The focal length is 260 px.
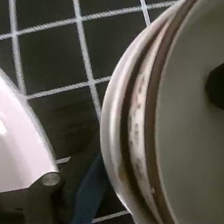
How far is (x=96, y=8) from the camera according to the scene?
6.01 inches

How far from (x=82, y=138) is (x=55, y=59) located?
0.158 ft

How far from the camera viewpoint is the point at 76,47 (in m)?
0.151

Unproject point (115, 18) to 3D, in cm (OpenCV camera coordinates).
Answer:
(0.1, -5.7, 15.3)

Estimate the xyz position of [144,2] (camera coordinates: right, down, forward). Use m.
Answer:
(0.019, -0.069, 0.154)

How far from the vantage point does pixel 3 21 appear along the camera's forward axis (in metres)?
0.149

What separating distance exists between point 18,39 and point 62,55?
0.101 feet

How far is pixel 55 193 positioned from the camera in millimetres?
85

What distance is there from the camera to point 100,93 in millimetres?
151

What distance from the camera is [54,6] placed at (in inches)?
5.94

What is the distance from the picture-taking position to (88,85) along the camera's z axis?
0.494 feet

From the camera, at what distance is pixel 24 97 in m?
0.147

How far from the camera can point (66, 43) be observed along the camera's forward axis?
0.495 ft

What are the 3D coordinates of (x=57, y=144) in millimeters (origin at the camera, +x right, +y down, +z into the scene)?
(-32, 19, 148)

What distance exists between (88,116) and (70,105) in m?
0.012

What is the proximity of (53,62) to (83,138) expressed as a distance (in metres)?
0.046
